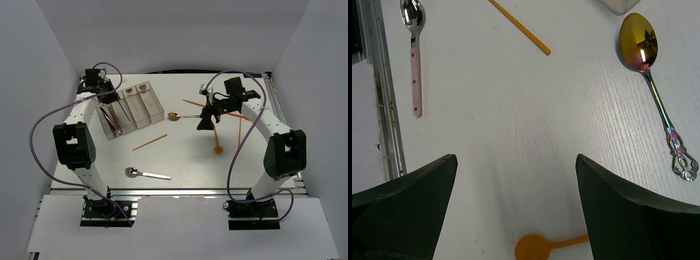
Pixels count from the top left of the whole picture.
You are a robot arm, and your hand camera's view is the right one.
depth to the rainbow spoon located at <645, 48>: 26.7 cm.
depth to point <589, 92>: 29.8 cm.
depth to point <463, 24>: 36.8 cm.
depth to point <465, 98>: 34.9 cm.
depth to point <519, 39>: 33.6 cm.
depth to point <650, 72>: 27.8 cm.
